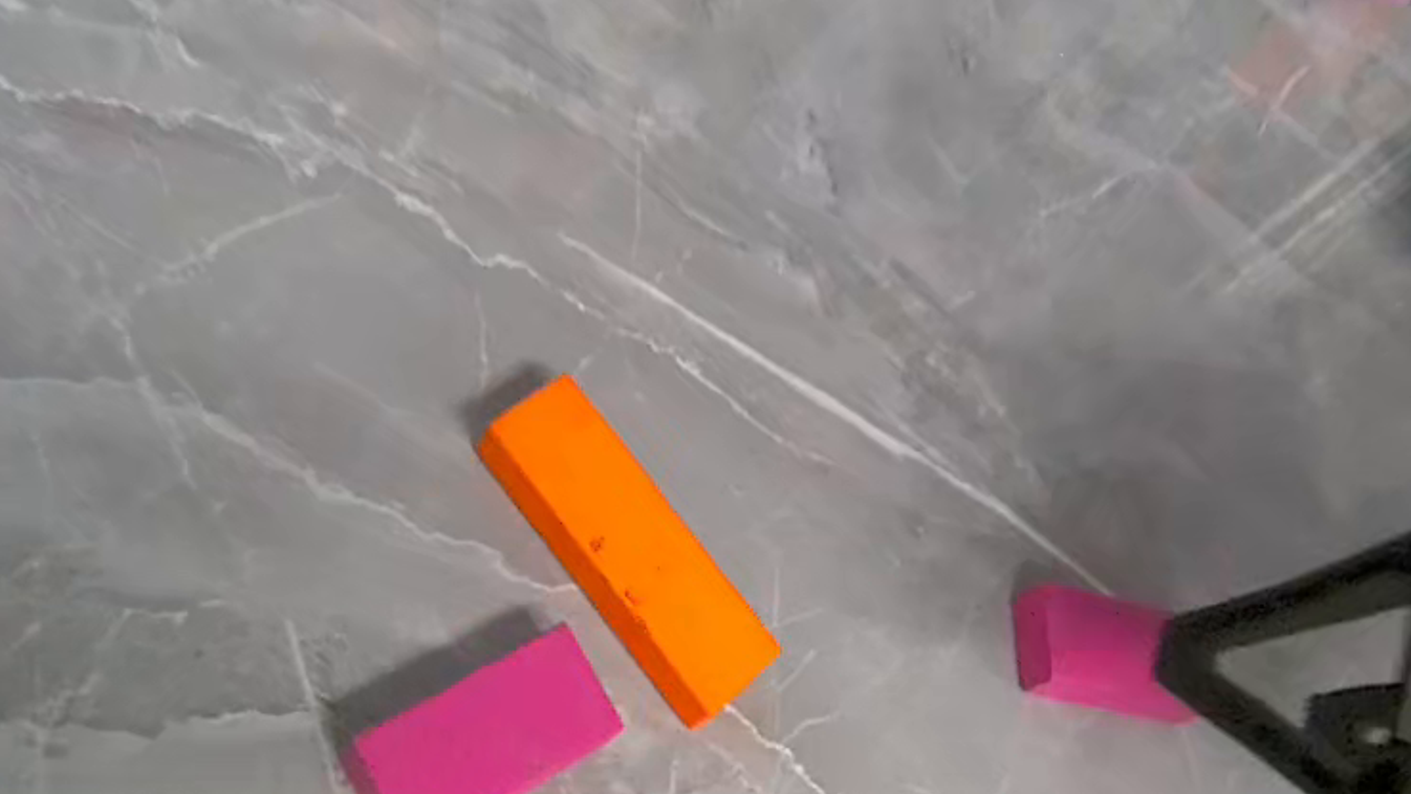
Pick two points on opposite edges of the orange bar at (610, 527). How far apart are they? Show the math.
Physical size ≈ 8.9 cm
Edges: (518, 406), (738, 693)
Size in the image = √((738 - 518)² + (693 - 406)²) = 362 px
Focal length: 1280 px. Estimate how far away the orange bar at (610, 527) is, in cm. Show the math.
Depth = focal length · physical size / size in the image = 1280 · 8.9 / 362 = 31.5 cm
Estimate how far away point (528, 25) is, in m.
0.403
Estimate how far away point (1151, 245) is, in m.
0.478
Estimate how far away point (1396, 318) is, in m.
0.519
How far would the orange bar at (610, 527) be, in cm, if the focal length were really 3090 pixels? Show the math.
Depth = focal length · physical size / size in the image = 3090 · 8.9 / 362 = 76.0 cm
